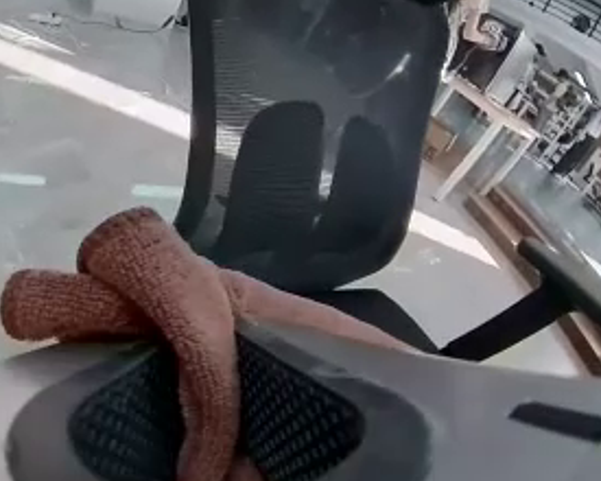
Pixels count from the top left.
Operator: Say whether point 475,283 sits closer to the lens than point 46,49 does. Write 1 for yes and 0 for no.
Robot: 0
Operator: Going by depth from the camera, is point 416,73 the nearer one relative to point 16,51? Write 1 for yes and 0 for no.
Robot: 1
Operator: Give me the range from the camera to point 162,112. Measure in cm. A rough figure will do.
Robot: 149
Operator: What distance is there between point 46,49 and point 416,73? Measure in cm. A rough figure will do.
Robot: 200
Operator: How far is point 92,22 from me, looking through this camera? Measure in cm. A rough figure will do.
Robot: 180
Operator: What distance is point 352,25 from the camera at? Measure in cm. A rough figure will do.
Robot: 43
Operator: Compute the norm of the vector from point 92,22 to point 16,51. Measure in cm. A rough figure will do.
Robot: 91
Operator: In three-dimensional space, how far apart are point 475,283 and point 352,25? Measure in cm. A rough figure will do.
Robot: 188
